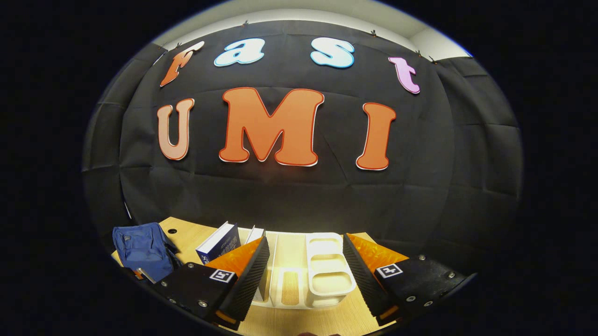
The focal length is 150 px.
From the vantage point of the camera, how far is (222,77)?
1.345ft

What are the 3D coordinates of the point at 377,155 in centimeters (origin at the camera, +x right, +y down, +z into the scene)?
(28.6, -6.7, 49.7)

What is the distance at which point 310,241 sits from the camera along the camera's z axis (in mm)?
348

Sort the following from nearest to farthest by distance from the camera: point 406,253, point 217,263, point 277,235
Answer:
point 217,263
point 277,235
point 406,253

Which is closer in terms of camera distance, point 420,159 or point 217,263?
point 217,263

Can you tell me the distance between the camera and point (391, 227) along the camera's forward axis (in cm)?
59.1

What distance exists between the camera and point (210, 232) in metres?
0.553

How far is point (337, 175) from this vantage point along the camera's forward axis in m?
0.511

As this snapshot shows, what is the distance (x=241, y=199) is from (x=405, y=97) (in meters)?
0.851

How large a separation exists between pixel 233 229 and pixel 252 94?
1.559 ft

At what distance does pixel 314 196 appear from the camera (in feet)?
1.748

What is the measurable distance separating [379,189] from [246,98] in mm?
628

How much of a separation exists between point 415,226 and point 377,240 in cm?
26.6

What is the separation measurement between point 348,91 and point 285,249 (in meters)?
0.624

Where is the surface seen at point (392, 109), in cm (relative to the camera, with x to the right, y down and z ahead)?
(36.5, -28.0, 45.9)

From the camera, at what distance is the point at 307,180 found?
514 millimetres

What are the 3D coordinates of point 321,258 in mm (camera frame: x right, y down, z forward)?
(50, 235, 295)

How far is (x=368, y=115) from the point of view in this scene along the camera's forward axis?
460mm

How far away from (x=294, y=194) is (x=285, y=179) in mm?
72

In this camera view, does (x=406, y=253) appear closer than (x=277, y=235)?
No

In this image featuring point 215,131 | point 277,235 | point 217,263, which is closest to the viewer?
point 217,263

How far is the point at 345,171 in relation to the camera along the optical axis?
50.8 cm

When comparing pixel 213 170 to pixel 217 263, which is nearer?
pixel 217 263
